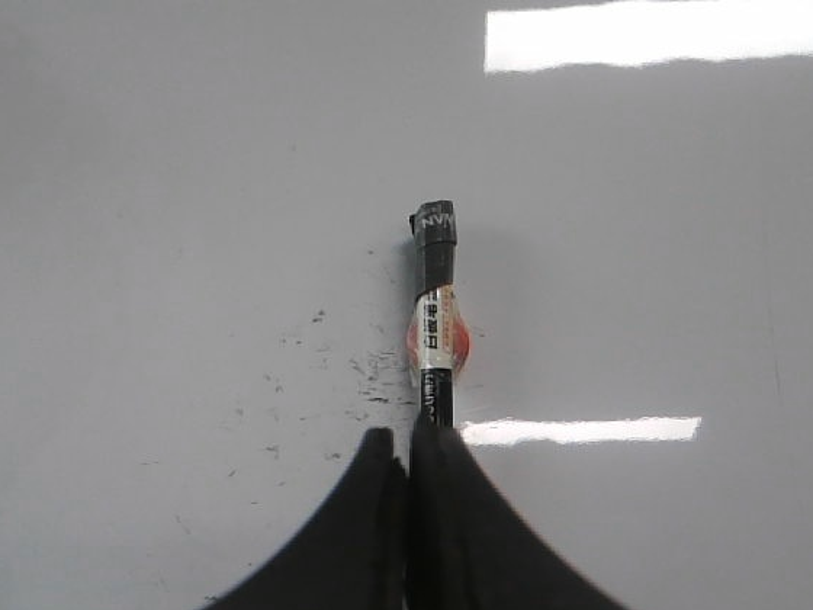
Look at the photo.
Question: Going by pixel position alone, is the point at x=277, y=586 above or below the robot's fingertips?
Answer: below

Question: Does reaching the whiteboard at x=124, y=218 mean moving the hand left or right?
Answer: left

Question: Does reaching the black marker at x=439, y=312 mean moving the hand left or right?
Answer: right

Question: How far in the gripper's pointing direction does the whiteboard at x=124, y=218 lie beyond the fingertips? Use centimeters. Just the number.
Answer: 26.4

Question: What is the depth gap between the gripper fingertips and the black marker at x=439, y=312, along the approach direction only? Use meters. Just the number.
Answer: 0.209

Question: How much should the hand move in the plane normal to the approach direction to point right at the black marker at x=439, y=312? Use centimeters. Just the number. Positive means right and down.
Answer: 1.4, 4.0

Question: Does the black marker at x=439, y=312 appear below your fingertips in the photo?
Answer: no

